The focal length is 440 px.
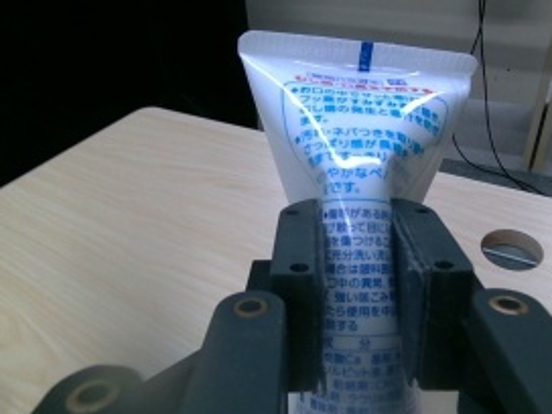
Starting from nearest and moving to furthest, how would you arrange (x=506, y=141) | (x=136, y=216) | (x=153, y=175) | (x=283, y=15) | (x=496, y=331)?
(x=496, y=331), (x=136, y=216), (x=153, y=175), (x=506, y=141), (x=283, y=15)

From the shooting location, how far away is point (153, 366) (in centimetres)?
32.5

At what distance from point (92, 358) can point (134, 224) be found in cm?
15.5

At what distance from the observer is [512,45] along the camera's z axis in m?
1.25

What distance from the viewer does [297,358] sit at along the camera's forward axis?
0.259ft

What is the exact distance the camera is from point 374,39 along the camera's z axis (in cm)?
147.2

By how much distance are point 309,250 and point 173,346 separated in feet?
0.93

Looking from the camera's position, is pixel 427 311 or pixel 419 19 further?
pixel 419 19

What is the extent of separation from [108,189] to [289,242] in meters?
0.47

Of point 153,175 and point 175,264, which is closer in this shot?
point 175,264

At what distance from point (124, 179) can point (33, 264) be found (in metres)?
0.14

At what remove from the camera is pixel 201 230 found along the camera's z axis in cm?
43.8

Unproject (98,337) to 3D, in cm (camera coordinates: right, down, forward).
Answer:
(-13.7, 10.2, 35.4)

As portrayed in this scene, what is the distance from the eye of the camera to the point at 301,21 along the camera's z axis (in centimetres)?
157.6

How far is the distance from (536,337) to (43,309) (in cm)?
40.8

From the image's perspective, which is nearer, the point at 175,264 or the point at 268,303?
the point at 268,303

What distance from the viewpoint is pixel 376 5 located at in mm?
1395

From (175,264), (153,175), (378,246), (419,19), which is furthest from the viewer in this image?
(419,19)

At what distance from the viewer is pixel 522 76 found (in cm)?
129.0

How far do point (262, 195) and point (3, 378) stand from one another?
10.44 inches

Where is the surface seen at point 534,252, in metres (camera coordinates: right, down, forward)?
(0.221, 0.039, 0.357)

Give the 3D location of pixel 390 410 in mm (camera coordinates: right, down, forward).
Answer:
(24, 43, 90)

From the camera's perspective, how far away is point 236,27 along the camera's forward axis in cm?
132.3
